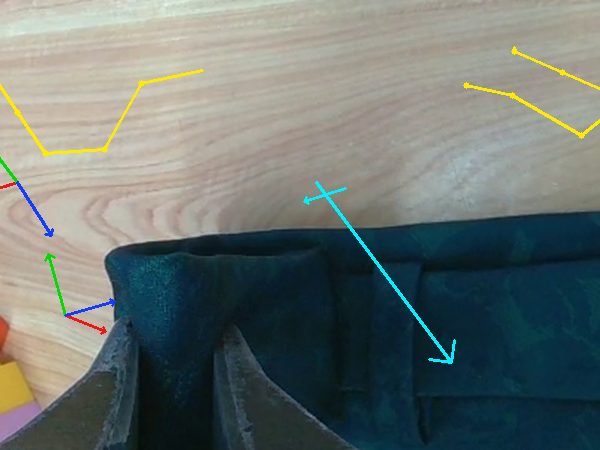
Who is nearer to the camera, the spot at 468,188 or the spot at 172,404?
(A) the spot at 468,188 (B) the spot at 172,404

B

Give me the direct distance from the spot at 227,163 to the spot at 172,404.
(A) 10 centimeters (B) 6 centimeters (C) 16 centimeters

A

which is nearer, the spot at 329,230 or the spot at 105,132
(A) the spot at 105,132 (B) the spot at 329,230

B

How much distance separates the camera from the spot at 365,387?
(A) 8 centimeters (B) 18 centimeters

B

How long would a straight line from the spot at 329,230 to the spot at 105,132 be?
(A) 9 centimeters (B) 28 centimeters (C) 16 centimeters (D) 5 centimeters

A

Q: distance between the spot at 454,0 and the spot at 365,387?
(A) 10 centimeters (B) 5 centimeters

A

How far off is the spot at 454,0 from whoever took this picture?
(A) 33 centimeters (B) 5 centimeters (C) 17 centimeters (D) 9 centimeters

C

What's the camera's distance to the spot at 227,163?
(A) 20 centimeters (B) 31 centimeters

A

